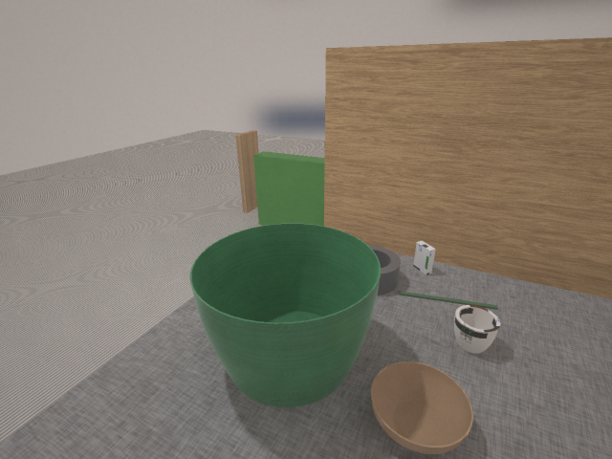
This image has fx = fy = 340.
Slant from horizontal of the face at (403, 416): 0 deg
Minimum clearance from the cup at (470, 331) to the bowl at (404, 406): 93 millimeters
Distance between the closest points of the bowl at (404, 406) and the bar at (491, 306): 208 millimeters
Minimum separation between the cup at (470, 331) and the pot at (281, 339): 142 millimeters
